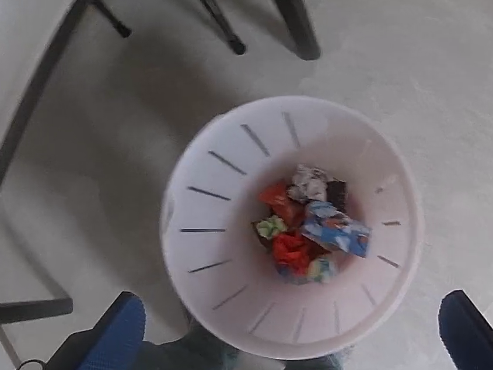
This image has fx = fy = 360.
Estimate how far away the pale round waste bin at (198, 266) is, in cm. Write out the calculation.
Physical size ≈ 24.7 cm
Edge pixels: (264, 99), (318, 356)
Size in pixels = √((318 − 264)² + (356 − 99)²) = 263 px
Depth = focal length × physical size / size in pixels = 360 × 24.7 / 263 = 33.8 cm
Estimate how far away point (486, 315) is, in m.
0.752
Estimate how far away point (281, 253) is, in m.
0.471
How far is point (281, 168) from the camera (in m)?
0.491
